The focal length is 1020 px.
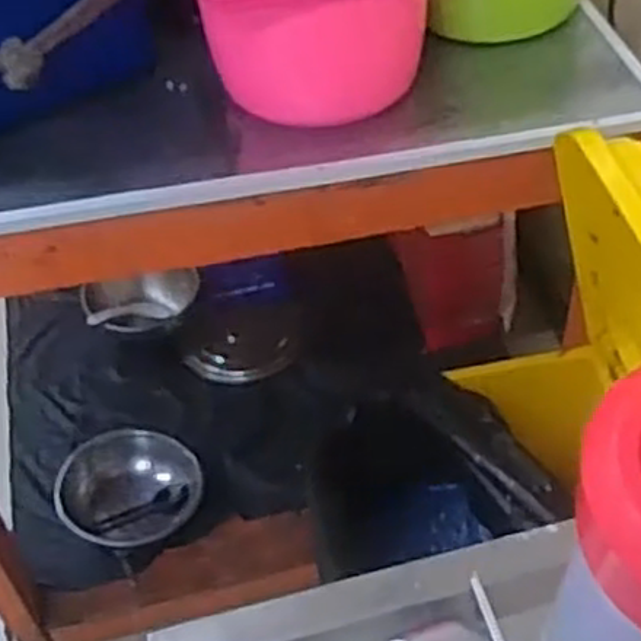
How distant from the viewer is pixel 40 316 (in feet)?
5.51

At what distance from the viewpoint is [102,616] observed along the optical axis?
138.1 centimetres

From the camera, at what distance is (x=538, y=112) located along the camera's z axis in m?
1.09

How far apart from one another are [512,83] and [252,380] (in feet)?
2.47

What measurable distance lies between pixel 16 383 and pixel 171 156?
0.82 metres

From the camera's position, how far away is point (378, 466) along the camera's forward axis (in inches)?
44.71

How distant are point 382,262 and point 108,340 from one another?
0.46 m

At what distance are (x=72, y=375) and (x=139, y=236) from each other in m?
0.73

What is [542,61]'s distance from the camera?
1.08m

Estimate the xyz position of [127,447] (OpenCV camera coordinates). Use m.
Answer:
(-0.278, 0.187, 1.490)

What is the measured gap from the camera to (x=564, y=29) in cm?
108.6

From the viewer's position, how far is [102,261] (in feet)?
3.11

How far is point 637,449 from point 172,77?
0.71 m

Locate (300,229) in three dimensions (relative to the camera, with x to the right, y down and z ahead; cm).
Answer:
(-1.6, -8.1, 93.0)

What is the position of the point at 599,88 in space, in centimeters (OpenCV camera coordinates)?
(29.5, -24.4, 106.8)

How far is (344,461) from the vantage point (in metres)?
1.06

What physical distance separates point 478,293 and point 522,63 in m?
0.57

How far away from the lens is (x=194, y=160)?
94.5 centimetres
